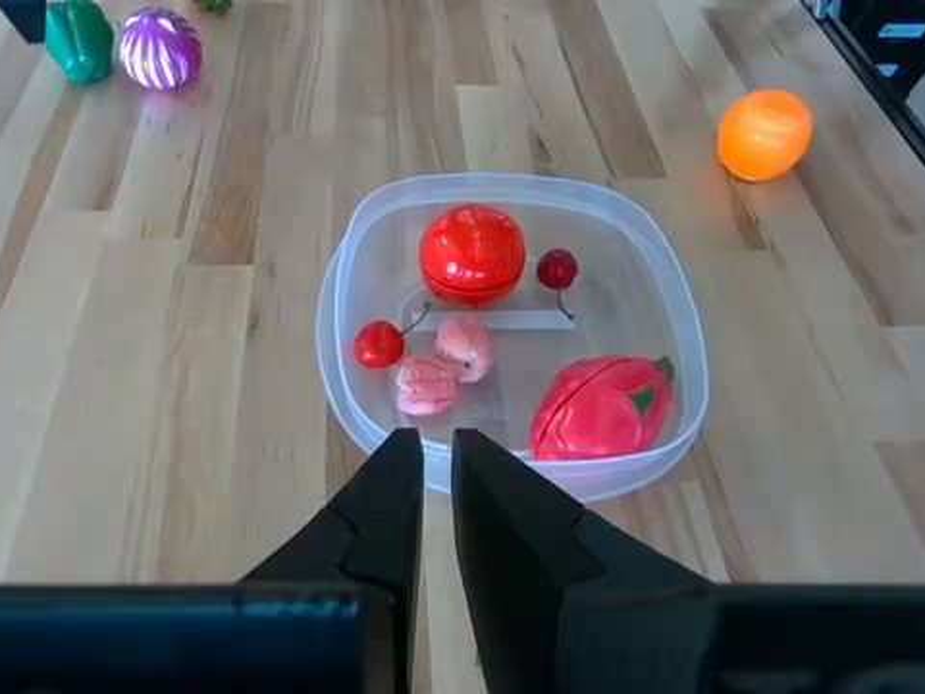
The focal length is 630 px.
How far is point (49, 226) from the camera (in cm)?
37.8
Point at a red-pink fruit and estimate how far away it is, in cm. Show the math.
Location: (600, 403)
Edges: (538, 407), (667, 407)
Apparent span = 667 − 538 = 129 px
True span ≈ 5.5 cm
Depth = focal length × true span ÷ apparent span = 630 × 5.5 ÷ 129 = 26.9 cm
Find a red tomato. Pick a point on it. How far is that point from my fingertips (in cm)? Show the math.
Where the fingertips would meet: pixel (448, 462), depth ≈ 11.0 cm
Red tomato: pixel (471, 253), depth ≈ 30.4 cm
Ahead = object depth − fingertip depth = 30.4 − 11.0 = 19.4 cm
Right of the fingertips ≈ 2.9 cm
Down from the fingertips ≈ -6.7 cm
Total distance = √(ahead² + right² + down²) = √(19.4² + 2.9² + (-6.7)²) = 20.7 cm
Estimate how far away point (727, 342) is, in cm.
34.5
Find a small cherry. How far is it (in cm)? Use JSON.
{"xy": [557, 268], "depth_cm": 33.8}
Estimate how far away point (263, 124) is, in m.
0.431
